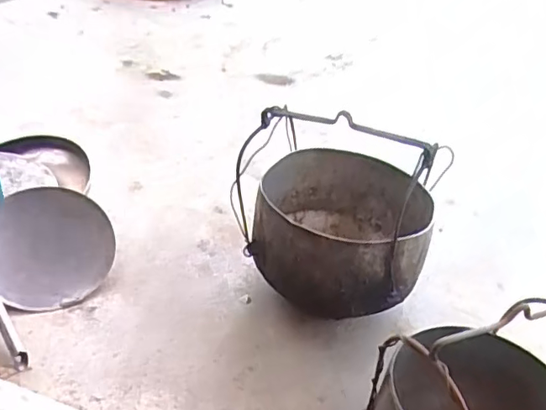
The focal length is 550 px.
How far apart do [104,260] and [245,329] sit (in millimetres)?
281

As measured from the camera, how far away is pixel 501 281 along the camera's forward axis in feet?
3.509

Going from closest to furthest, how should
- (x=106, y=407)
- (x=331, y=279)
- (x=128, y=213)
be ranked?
(x=106, y=407) < (x=331, y=279) < (x=128, y=213)

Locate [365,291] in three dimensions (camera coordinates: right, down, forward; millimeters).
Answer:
(141, 132, 836)

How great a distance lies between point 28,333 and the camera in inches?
32.39

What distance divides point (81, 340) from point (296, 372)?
0.327 metres

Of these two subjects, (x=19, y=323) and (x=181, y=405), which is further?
(x=19, y=323)

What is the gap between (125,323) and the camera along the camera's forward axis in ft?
2.881

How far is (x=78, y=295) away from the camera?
0.898 meters

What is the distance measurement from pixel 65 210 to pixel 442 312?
0.688 meters

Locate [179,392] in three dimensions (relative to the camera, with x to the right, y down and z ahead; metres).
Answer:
(-0.131, 0.262, 0.768)

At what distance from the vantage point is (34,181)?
3.435 ft

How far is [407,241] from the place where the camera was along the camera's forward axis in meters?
0.812

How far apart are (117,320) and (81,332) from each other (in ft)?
0.187

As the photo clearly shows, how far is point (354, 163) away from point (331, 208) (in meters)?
0.138

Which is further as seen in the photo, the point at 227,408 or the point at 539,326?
the point at 539,326

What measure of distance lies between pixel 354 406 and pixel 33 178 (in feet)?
2.353

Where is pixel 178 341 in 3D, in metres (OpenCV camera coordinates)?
(-0.147, 0.212, 0.856)

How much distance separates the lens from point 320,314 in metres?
0.907

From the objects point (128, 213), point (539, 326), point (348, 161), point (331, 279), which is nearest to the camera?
point (331, 279)

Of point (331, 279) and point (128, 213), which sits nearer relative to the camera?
point (331, 279)

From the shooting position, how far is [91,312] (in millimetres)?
881

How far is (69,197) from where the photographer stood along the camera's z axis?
38.91 inches
